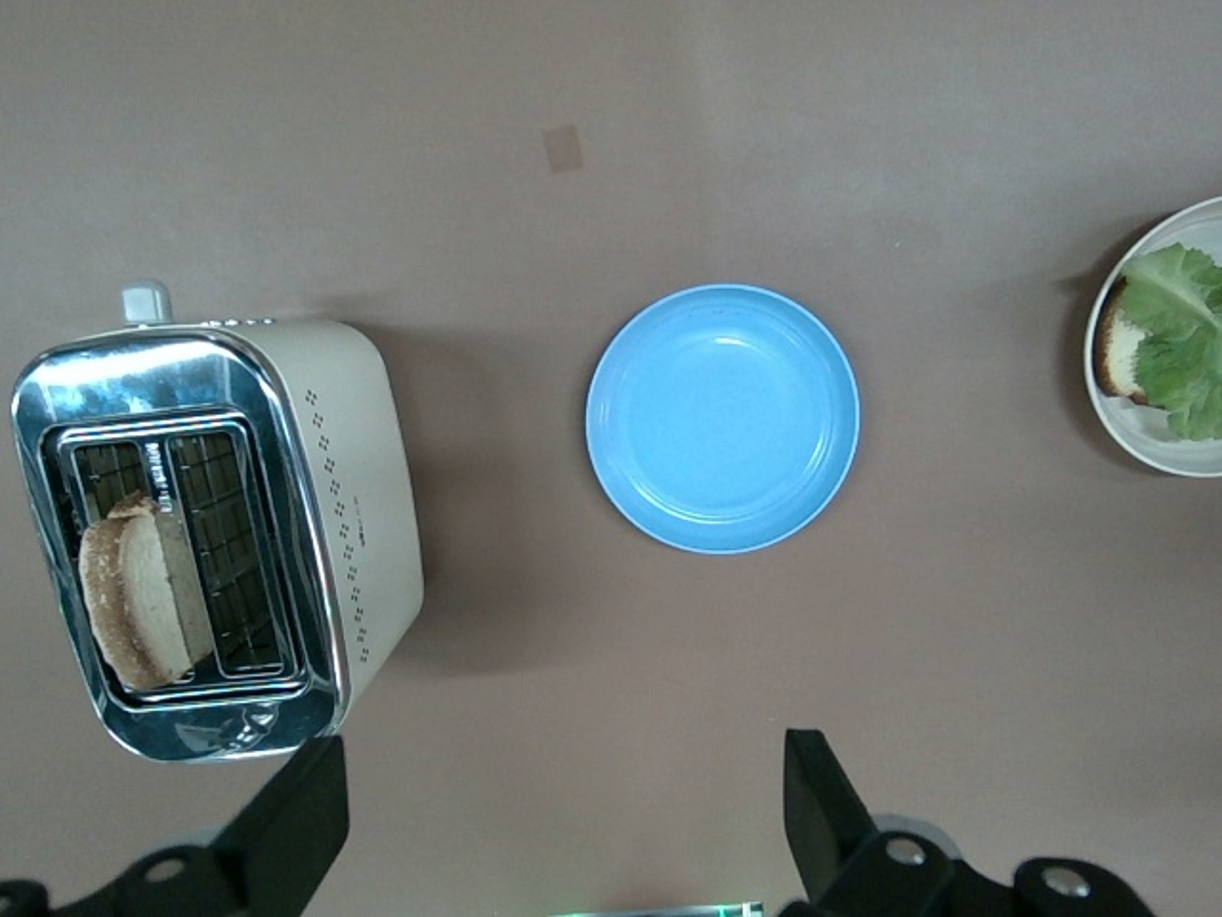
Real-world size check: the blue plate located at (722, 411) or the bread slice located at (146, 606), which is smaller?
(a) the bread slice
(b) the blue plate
a
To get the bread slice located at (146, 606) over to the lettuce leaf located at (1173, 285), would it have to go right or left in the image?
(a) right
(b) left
a
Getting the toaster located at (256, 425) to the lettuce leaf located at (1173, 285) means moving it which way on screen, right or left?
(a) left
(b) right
b
